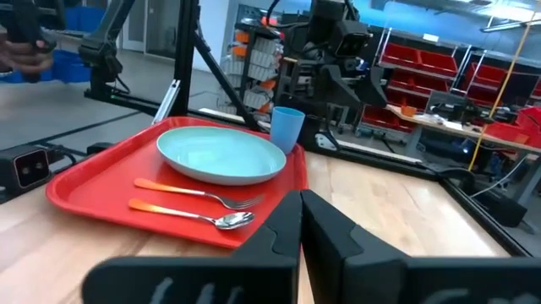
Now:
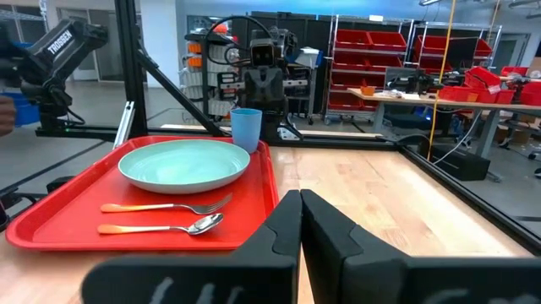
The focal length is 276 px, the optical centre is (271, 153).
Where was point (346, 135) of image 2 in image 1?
[384, 154]
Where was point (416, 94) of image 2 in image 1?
[459, 123]
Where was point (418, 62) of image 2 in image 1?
[466, 91]
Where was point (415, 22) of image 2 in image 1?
[472, 48]
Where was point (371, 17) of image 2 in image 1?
[426, 36]
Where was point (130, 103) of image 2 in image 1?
[176, 81]
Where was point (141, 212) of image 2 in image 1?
[172, 194]
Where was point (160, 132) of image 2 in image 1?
[198, 115]
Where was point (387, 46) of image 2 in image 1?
[436, 69]
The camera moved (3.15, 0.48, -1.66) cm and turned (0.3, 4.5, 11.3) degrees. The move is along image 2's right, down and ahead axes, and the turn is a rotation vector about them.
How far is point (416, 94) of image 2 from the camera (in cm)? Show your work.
Same point in image 1: (459, 123)
Lens distortion: small
With the camera's turn undone = (459, 123) rotated by (-0.3, -4.5, -11.3) degrees = (420, 93)
Shift in x = 420 - 416 = 4 px, too small to triangulate
Depth ≈ 250.9 cm
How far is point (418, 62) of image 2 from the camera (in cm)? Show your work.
Same point in image 1: (466, 91)
Lens distortion: small
With the camera's turn undone = (466, 91) rotated by (-0.3, -4.5, -11.3) degrees = (420, 62)
Shift in x = 420 - 418 = 2 px, too small to triangulate
Depth ≈ 367.6 cm
